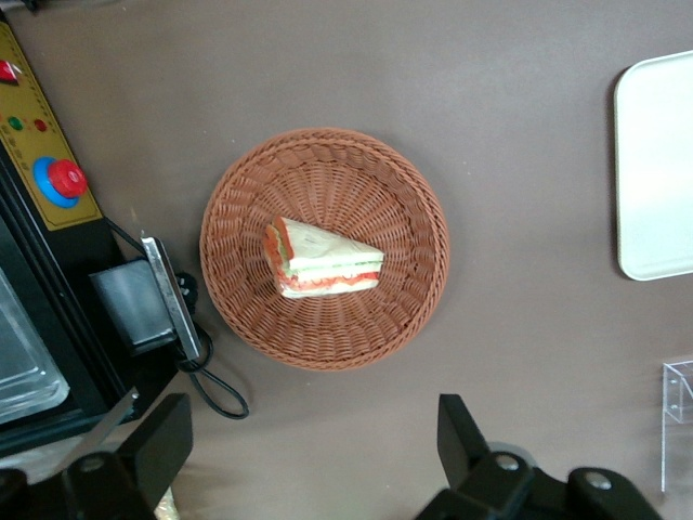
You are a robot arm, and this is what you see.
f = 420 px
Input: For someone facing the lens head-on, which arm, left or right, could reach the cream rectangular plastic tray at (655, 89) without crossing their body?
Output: left
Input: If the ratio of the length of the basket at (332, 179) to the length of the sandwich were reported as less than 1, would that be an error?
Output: yes
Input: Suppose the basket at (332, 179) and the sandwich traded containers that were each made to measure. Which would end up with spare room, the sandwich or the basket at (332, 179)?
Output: the sandwich
